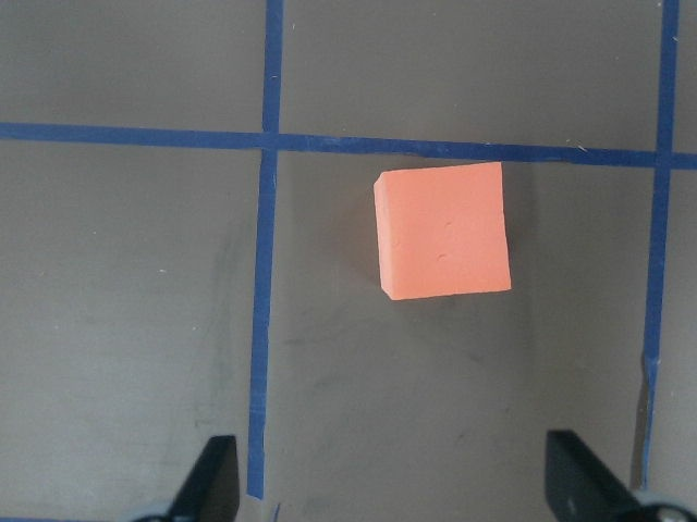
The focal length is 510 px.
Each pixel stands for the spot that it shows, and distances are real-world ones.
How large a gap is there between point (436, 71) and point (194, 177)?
6.08 inches

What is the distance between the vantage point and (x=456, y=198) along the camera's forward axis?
241mm

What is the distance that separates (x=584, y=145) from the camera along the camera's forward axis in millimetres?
299

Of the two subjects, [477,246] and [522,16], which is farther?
[522,16]

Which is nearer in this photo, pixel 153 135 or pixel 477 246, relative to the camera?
pixel 477 246

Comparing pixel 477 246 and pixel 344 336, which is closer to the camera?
pixel 477 246

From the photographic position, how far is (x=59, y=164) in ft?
0.964

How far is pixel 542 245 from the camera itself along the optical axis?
0.301 m

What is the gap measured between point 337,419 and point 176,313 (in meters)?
0.115

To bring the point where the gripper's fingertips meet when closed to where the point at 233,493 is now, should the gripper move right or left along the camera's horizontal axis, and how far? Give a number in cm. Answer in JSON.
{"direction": "left", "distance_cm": 4.4}

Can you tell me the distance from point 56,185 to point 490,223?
0.246 m

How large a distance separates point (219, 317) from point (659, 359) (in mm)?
267

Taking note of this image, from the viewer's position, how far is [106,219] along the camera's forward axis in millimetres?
296

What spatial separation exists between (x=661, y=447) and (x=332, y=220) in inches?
9.64

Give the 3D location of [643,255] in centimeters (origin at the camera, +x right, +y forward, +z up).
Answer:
(17.6, 30.2, 0.5)

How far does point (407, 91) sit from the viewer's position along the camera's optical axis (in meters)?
0.295

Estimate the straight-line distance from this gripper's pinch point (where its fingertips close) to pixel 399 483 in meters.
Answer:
0.167

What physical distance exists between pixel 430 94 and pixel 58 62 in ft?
0.709

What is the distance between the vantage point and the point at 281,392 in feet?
0.995

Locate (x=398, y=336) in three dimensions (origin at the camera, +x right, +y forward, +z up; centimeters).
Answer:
(2.9, 30.3, -4.4)

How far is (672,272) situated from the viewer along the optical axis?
0.303 m

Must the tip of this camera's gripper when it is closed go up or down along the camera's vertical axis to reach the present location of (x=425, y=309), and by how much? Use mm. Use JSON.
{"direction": "up", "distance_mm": 30}

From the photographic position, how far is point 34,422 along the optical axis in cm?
30.2

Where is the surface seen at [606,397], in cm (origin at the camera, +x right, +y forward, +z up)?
(15.6, 30.6, -8.2)

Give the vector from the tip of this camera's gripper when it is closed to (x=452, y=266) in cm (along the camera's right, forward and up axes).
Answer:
(3.7, 8.1, 5.6)
